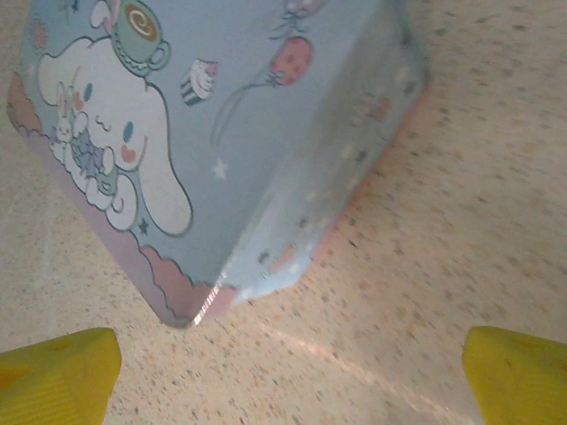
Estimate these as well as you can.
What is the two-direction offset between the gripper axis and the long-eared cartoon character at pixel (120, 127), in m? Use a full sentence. In the gripper frame, pointing the fingers straight at the long-eared cartoon character at pixel (120, 127) calls for a shift of 0.064 meters to the left and 0.044 meters up.
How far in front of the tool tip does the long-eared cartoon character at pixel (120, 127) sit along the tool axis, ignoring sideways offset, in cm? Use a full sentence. In the gripper's forward direction, the gap from the tips to the long-eared cartoon character at pixel (120, 127) measures 6.5 centimeters.
